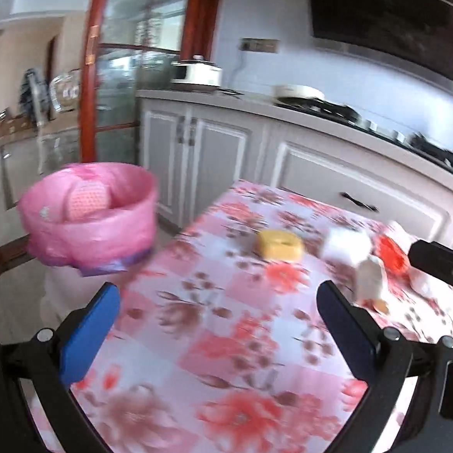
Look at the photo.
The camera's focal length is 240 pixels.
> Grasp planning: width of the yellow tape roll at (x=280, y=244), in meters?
0.076 meters.
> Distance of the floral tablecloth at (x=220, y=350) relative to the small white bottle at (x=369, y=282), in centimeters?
22.8 centimeters.
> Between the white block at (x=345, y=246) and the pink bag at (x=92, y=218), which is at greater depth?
The white block.
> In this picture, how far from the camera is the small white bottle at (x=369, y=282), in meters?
0.285 meters.
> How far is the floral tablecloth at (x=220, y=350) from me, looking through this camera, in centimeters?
22.2 centimeters.
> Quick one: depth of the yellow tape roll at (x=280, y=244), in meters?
0.343 meters.
